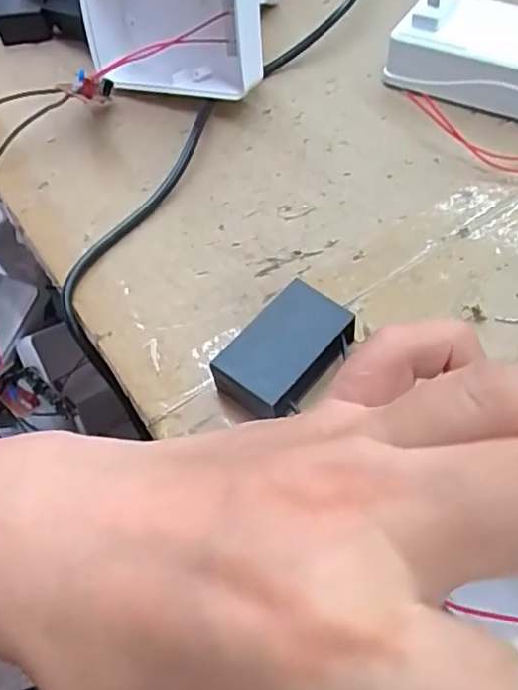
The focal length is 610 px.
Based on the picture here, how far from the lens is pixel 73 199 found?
0.30 metres

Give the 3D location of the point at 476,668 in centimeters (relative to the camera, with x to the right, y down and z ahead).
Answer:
(3.6, 5.3, 9.7)

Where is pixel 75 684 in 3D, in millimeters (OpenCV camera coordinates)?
(-33, 62, 114)

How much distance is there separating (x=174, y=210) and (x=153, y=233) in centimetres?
1.5

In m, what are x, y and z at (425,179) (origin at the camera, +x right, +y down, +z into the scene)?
(0.077, -0.077, 0.281)

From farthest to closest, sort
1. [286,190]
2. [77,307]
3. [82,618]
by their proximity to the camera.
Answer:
[286,190], [77,307], [82,618]

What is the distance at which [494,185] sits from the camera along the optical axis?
0.27 metres

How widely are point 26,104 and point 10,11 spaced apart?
107mm

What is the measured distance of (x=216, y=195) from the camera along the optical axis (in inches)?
11.17

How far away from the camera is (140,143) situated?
31.3cm

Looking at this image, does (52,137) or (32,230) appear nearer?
(32,230)

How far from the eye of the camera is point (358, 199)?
0.909 ft

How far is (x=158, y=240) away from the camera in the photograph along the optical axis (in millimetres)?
274

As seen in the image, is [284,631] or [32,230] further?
[32,230]

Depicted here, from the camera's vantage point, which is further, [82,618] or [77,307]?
[77,307]

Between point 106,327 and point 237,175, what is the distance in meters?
0.10

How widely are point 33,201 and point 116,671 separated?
24.1cm

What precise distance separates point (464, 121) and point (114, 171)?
17.6 cm

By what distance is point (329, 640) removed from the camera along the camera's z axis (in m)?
0.09

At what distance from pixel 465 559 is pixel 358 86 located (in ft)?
0.93

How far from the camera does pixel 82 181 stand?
1.002 ft

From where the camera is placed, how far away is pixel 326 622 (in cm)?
9.5

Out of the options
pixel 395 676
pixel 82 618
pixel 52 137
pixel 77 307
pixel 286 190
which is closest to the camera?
pixel 395 676
